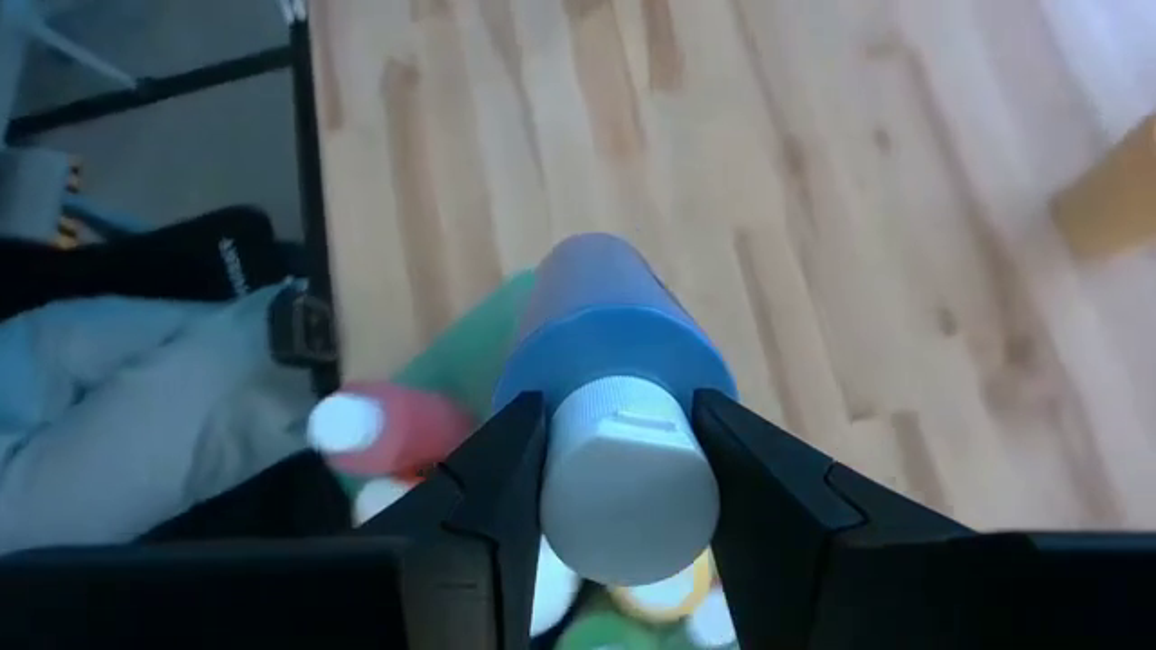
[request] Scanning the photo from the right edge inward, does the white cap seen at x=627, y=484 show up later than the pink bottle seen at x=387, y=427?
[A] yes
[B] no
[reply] B
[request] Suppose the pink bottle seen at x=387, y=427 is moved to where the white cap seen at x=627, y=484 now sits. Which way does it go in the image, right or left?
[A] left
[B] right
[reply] B
